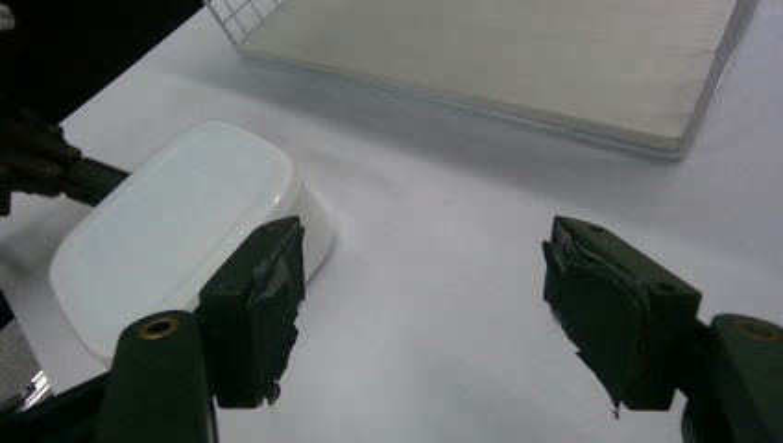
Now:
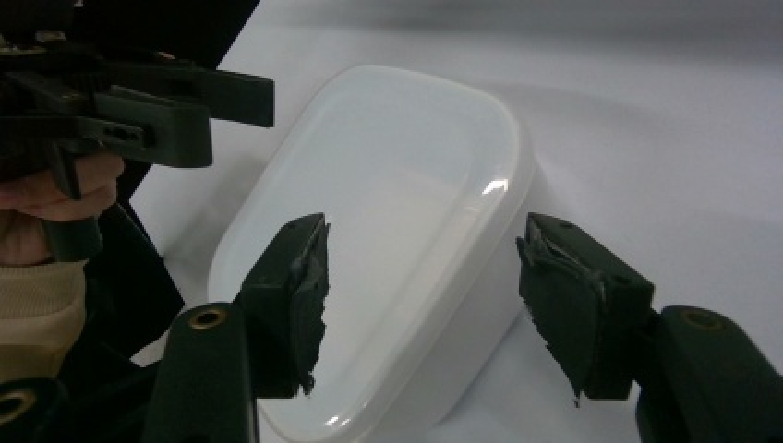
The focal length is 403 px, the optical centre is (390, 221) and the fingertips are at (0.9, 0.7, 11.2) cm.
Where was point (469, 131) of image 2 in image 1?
[266, 168]
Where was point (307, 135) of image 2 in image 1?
[160, 159]
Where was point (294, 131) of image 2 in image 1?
[153, 159]
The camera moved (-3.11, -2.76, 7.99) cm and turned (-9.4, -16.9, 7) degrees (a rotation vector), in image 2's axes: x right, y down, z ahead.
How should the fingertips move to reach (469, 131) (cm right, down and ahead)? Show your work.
Match in image 1: (266, 168)
Lens distortion: small
Without the rotation = (266, 168) rotated by (9.4, 16.9, -7) degrees = (377, 111)
Disparity in x = 377 − 469 = -92 px
Pixels from centre = 377 − 390 = -13 px
Depth = (focal length × move right − pixels from centre × move ahead) ÷ disparity = (403 × (-3.11) − (-13) × 7.99) ÷ (-92) = (-1253.33 − (-103.87)) ÷ (-92) = -1149.46 ÷ (-92) = 12.5 cm
Right of the camera = (x − centre x) × depth ÷ focal length = (469 − 390) × 12.5 ÷ 403 = 2.5 cm
Down from the camera = (y − centre y) × depth ÷ focal length = (131 − 221) × 12.5 ÷ 403 = -2.8 cm
From the fingertips = (right, down, depth) − fingertips = (2.5, -2.8, 12.5) − (0.9, 0.7, 11.2) = (1.6, -3.5, 1.3) cm
Between the fingers? no
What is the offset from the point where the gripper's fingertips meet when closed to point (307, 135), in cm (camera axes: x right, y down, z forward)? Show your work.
Match in image 1: (160, 159)
Lens distortion: small, but the shift is too small to rely on once the turn is undone
Estimated depth ≈ 17.2 cm
Right of the camera = (x − centre x) × depth ÷ focal length = (307 − 390) × 17.2 ÷ 403 = -3.5 cm
Down from the camera = (y − centre y) × depth ÷ focal length = (135 − 221) × 17.2 ÷ 403 = -3.7 cm
From the fingertips = (right, down, depth) − fingertips = (-3.5, -3.7, 17.2) − (0.9, 0.7, 11.2) = (-4.4, -4.4, 6.0) cm
Between the fingers? no
